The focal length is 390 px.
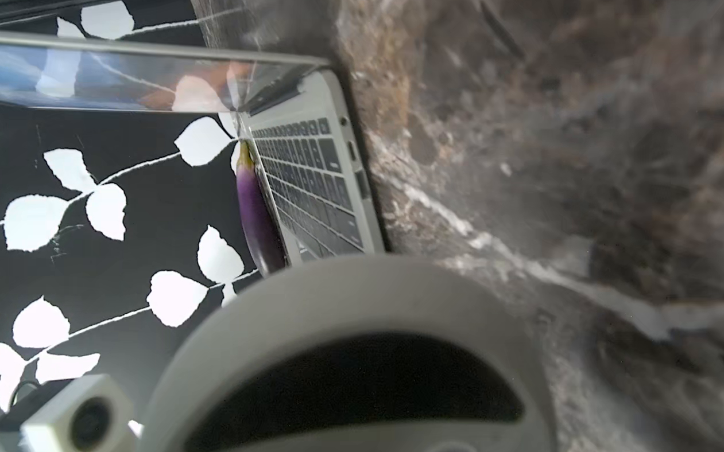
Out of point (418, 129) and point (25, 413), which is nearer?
point (418, 129)

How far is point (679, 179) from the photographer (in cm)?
6.2

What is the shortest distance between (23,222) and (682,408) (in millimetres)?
811

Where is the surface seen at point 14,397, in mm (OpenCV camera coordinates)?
(-569, 260, 626)

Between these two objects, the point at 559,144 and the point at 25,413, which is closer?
the point at 559,144

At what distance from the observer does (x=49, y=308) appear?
633mm

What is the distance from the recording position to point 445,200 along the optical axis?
127mm

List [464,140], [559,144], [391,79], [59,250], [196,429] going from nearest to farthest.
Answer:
[196,429] → [559,144] → [464,140] → [391,79] → [59,250]

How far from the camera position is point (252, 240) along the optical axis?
0.58m

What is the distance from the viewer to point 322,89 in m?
0.17

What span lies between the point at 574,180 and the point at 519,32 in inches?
1.20

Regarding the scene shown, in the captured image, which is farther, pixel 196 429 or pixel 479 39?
pixel 479 39

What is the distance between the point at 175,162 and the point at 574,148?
2.358 feet

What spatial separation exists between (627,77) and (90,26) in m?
0.80

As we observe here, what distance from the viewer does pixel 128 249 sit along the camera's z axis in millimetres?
666

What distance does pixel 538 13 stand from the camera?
7.3 centimetres

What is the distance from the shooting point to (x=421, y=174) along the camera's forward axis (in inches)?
5.35

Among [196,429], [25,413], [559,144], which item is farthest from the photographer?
[25,413]

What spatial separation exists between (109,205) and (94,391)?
22.50 inches

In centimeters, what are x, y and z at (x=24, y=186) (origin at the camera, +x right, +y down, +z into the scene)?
(-54.6, -6.0, 60.6)

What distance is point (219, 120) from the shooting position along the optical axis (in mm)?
700

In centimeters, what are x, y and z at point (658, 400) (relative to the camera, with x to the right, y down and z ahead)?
(6.0, 3.3, 8.1)

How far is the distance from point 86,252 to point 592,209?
2.513 ft
